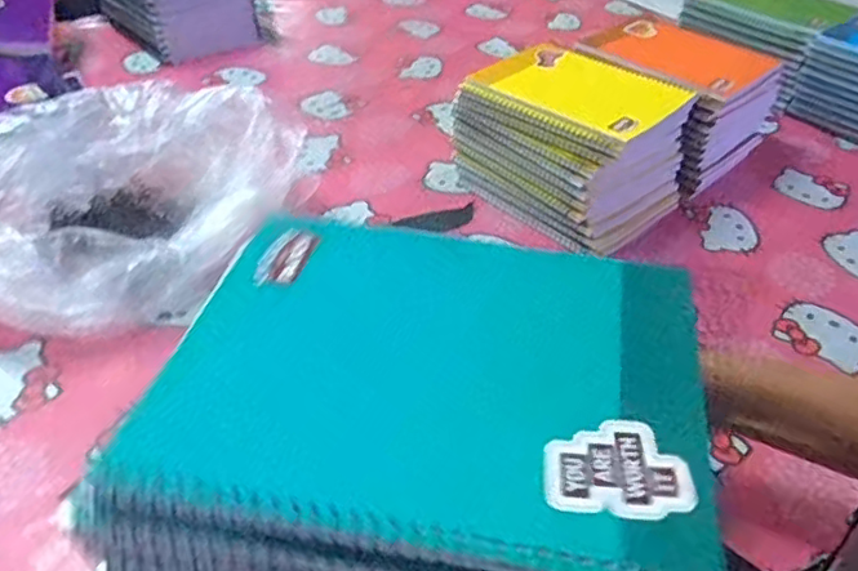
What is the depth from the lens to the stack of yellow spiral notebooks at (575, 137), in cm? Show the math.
Edge pixels: (453, 100), (696, 100)
True size parallel to the image plane ≈ 26.3 cm
Apparent size = 696 − 453 = 243 px
Focal length ≈ 720 px
Distance from the camera = focal length × true size ÷ apparent size = 720 × 26.3 ÷ 243 = 77.9 cm
